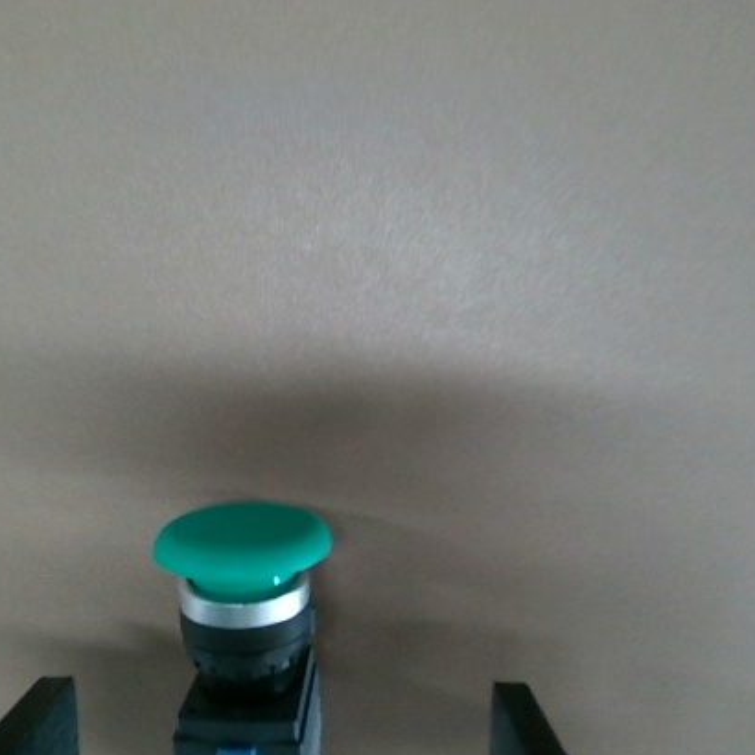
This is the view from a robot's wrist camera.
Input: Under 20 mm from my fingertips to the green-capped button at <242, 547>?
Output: no
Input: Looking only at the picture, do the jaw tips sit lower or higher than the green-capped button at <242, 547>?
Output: lower
